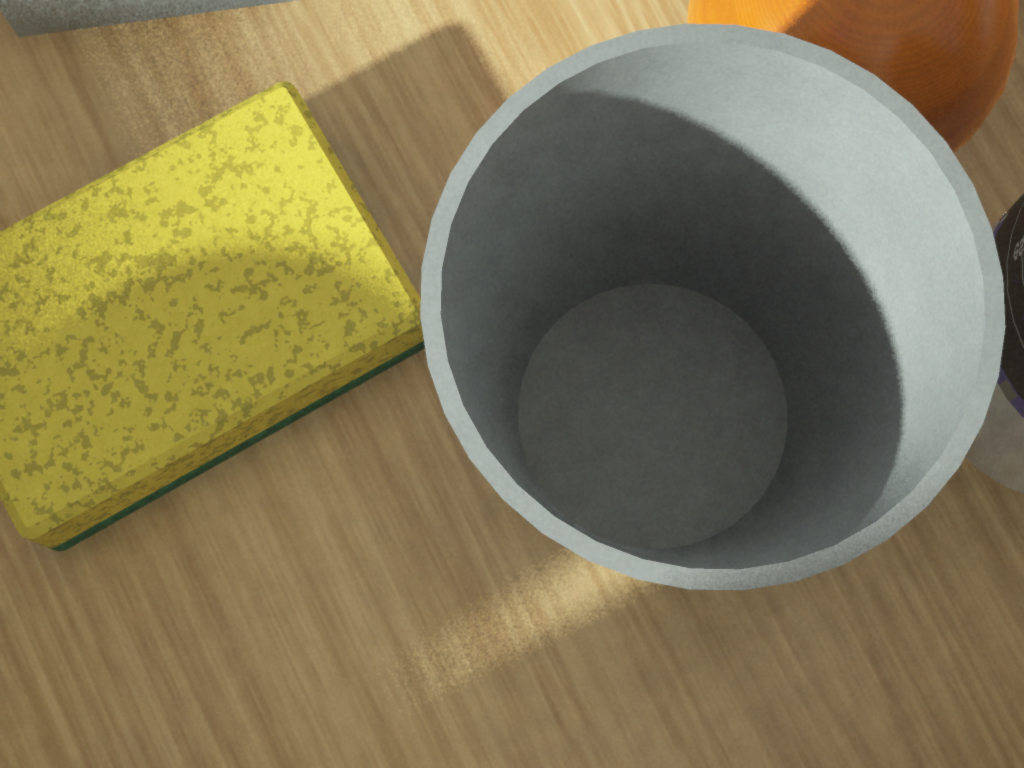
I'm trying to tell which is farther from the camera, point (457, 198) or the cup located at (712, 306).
The cup located at (712, 306).

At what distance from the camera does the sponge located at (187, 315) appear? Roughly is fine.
32 centimetres.

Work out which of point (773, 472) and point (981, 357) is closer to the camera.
Point (981, 357).

